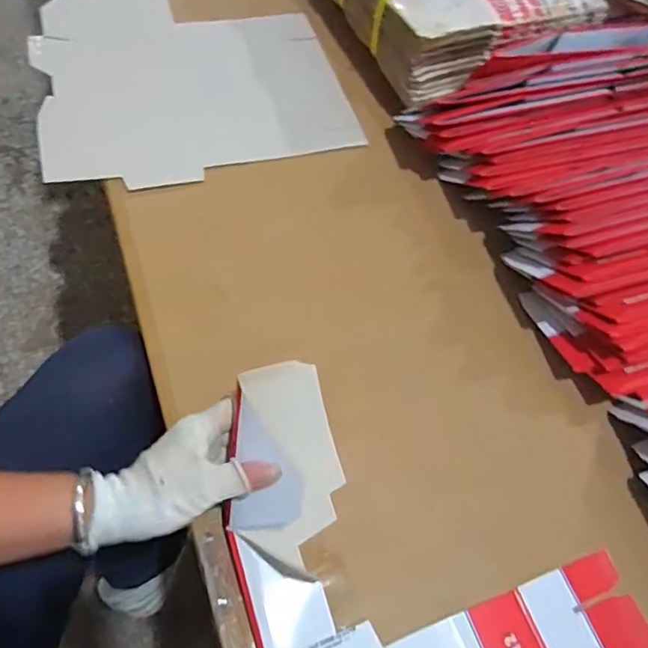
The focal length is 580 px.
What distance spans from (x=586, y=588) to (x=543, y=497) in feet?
0.236

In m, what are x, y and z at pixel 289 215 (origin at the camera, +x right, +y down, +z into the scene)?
(-0.038, -0.120, 0.634)

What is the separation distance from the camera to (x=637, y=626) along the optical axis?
0.493m

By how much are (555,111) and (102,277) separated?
1.042 metres

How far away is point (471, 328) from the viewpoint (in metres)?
0.598

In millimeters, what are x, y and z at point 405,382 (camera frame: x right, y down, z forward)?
(75, 53, 556)

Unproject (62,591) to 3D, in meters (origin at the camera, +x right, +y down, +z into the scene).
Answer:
(-0.228, 0.232, 0.518)

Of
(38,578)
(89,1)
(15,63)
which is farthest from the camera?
(15,63)

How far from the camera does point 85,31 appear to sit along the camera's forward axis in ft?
2.398

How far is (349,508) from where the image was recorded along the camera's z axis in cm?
49.8

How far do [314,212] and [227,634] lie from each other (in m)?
0.407

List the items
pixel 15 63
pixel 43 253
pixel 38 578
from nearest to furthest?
pixel 38 578
pixel 43 253
pixel 15 63

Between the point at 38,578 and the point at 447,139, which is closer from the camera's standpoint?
the point at 38,578

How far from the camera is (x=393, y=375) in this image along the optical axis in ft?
1.832

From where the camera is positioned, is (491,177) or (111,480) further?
(491,177)

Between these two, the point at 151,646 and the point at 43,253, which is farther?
the point at 43,253

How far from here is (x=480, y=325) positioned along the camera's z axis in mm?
600

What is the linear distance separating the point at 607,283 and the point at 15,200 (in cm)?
143.2

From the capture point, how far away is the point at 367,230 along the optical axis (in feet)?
2.106

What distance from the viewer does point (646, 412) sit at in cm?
54.3

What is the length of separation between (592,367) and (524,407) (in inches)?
2.82

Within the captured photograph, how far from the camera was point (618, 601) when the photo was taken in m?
0.502

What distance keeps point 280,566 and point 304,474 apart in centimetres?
7.0
